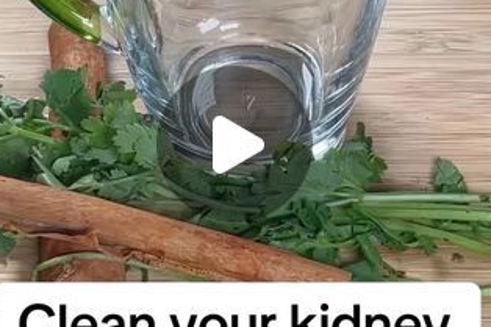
real distance the green herb leaf at pixel 68,94 to the cinnamon stick at pixel 141,235: 43 mm
